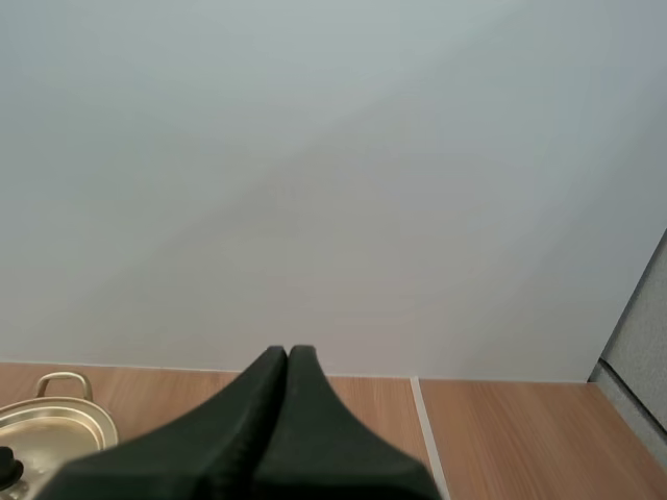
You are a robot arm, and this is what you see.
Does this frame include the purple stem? Nope
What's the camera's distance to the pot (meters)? 0.379 m
